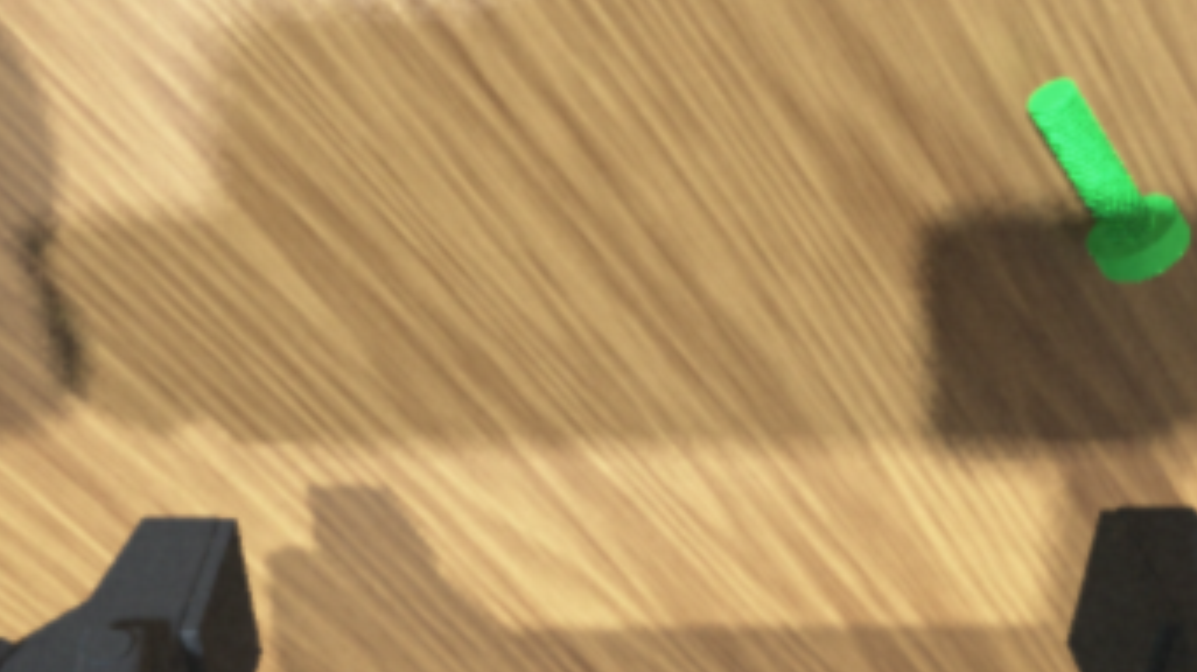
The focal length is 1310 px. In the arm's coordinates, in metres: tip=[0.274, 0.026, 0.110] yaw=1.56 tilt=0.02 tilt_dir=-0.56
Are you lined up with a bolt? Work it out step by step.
Bolt: pixel (1121, 218)
Going straight down, the gripper lands at: (655, 418)
Error right in the picture ≈ 0.056 m
Error up in the picture ≈ 0.037 m
Picture right, in the arm's axes = (cos(yaw), sin(yaw)) = (cos(1.56), sin(1.56)) = (0.011, 1.000)
Picture up, in the arm's axes = (-sin(yaw), cos(yaw)) = (-1.000, 0.011)
Move = error right × picture right + error up × picture up = 0.056 × (0.011, 1.000) + 0.037 × (-1.000, 0.011) = (-0.036, 0.056) m
Target = tip + move = (0.274, 0.026) + (-0.036, 0.056) = (0.238, 0.082) m
Length of the move = √((-0.036)² + 0.056²) = 0.067 m
Lined up (within 0.02 m)? 0.067 ≥ 0.02, so no
